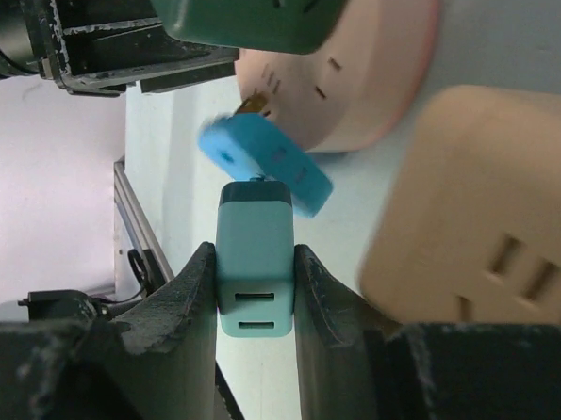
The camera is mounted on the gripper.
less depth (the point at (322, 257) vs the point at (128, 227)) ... The point at (322, 257).
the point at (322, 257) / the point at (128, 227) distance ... 47.3 cm.
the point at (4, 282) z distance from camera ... 67.9 cm.
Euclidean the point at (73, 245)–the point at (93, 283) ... 11.2 cm.
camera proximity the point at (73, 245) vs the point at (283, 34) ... The point at (283, 34).
